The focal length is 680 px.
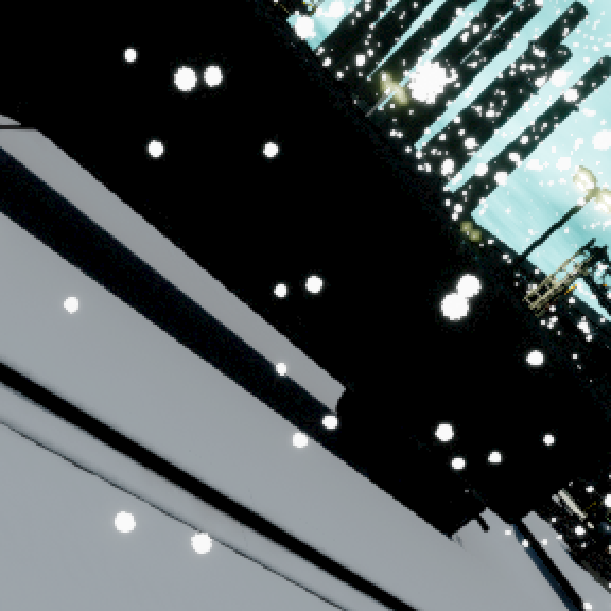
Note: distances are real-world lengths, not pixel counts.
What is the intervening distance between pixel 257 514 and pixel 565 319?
54097 millimetres

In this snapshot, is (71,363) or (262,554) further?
(262,554)

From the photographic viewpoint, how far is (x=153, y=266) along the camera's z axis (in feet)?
40.7

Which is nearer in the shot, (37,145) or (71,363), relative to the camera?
(71,363)

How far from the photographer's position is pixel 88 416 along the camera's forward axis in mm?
5435

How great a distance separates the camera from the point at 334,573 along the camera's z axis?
7.25m

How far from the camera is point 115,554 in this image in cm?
464

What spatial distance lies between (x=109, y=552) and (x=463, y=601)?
6833mm

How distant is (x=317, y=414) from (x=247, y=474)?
6.50 m

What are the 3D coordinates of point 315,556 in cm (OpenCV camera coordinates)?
(9, 273, 703)

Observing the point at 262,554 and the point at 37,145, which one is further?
the point at 37,145

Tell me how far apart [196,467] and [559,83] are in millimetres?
5788

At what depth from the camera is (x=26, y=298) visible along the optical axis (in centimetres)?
615

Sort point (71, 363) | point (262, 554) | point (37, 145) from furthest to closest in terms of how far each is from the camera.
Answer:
point (37, 145) > point (262, 554) > point (71, 363)

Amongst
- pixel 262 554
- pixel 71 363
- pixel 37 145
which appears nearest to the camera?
pixel 71 363

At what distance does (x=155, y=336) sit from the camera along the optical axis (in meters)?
8.12

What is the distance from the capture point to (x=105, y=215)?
1247 cm

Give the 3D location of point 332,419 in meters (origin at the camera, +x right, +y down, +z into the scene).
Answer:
(0.21, 1.05, 6.08)

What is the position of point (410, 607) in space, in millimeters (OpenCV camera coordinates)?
(1246, 3670, 7912)

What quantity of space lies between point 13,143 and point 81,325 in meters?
6.21

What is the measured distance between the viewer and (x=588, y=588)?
70.3 feet

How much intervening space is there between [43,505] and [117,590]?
0.79 m

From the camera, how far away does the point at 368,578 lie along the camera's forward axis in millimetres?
7437
